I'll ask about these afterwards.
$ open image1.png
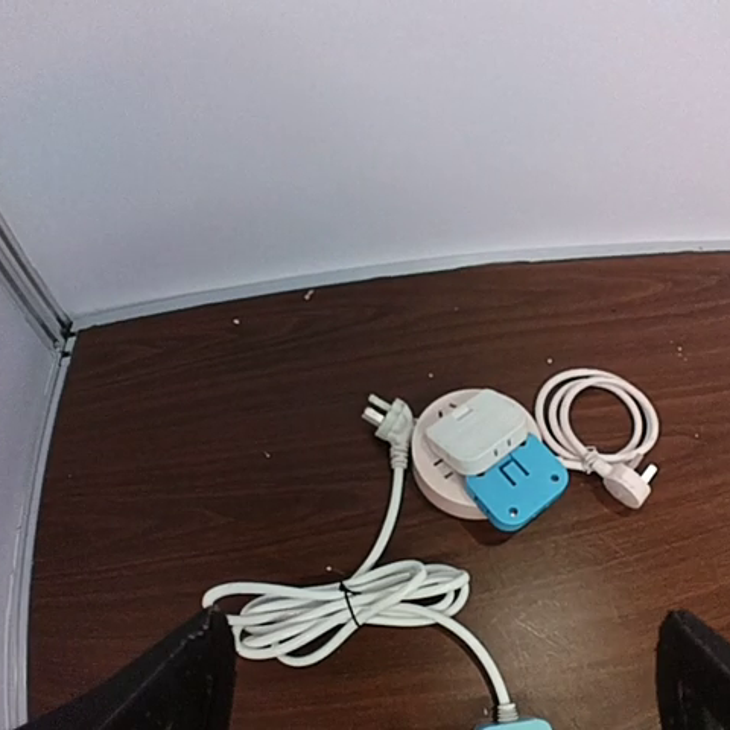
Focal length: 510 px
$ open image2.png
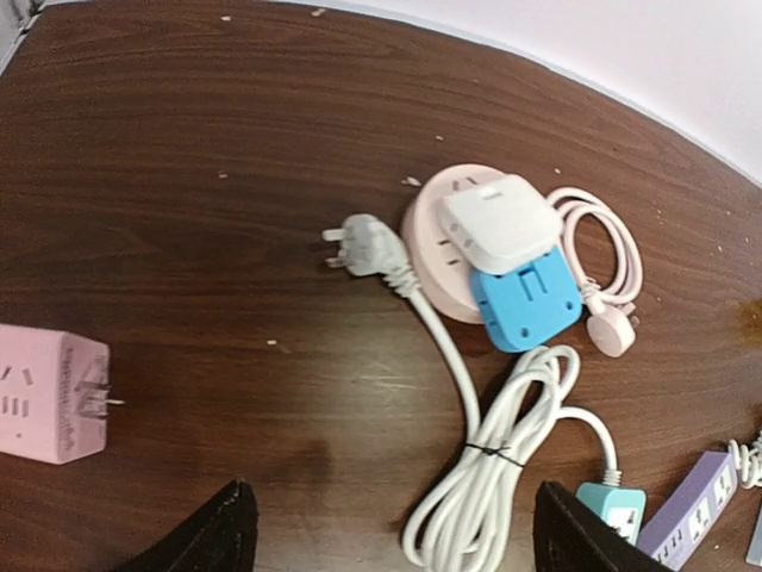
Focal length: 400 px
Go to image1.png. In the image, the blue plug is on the right.
